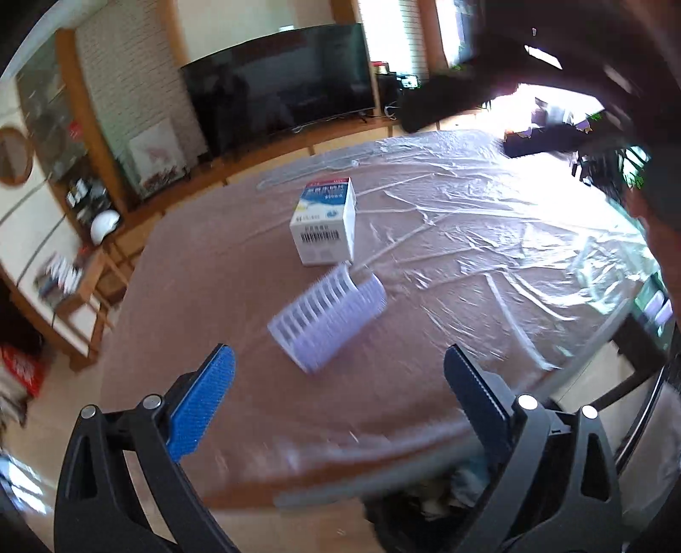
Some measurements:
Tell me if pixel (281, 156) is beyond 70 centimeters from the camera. yes
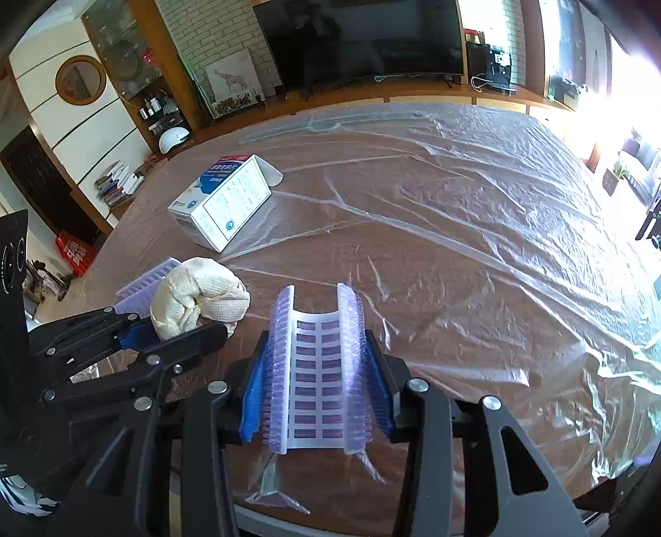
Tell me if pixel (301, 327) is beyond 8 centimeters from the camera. yes
